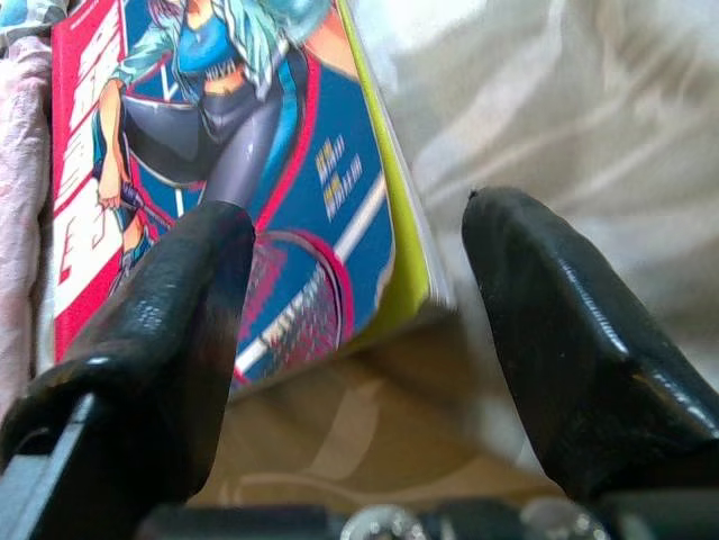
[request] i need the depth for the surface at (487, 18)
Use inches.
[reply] 4.5 in
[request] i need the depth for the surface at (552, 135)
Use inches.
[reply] 4.0 in
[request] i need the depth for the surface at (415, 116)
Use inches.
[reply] 4.6 in
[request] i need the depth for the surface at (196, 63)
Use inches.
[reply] 6.1 in
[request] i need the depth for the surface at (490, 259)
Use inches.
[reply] 3.7 in
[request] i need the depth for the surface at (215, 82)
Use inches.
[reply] 5.8 in
